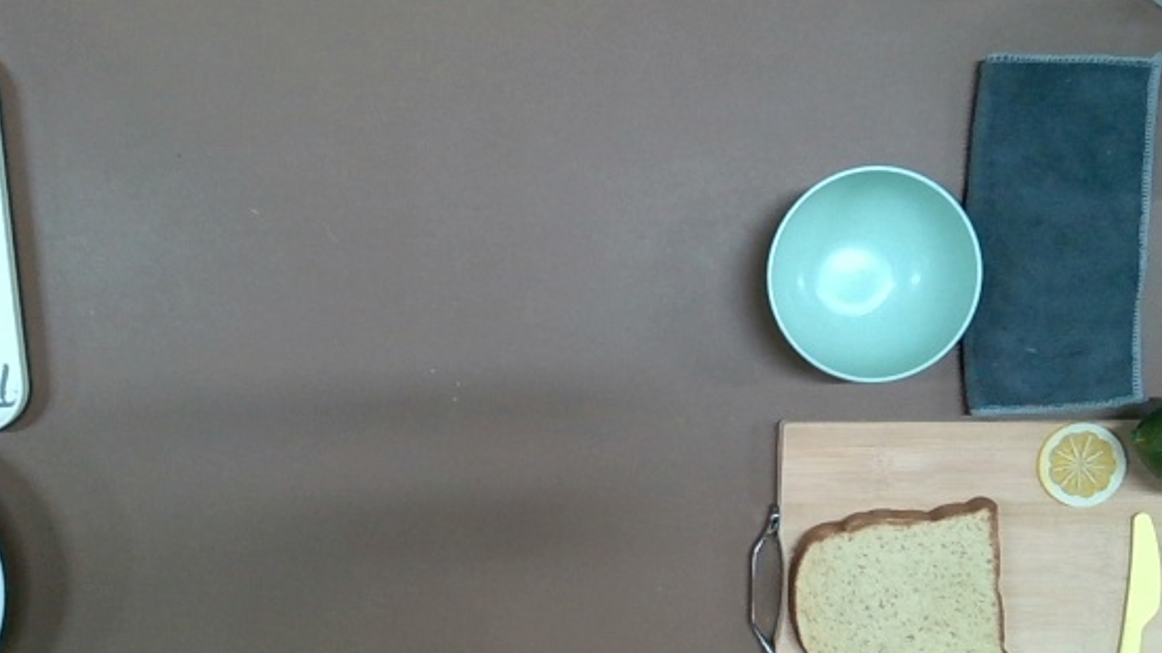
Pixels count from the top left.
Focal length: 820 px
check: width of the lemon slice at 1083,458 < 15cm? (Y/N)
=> Y
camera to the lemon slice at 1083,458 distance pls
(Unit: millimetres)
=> 551mm
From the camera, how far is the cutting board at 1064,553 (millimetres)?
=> 560mm
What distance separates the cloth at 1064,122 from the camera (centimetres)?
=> 53.9cm
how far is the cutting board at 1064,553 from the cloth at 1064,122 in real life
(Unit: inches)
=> 11.6in
